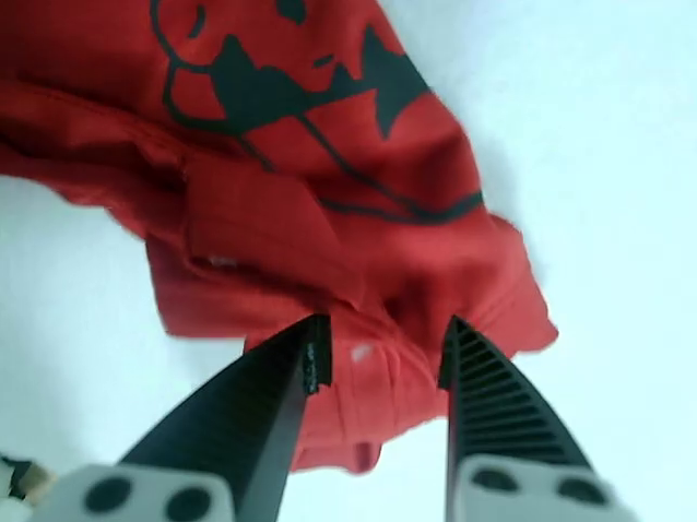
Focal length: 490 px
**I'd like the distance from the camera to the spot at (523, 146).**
6.7 in.

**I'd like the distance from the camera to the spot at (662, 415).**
8.7 in.

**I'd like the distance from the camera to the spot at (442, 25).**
6.0 in.

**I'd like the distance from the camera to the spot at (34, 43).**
5.8 in.

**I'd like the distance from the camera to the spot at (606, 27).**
6.1 in.

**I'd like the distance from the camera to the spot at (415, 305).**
6.6 in.

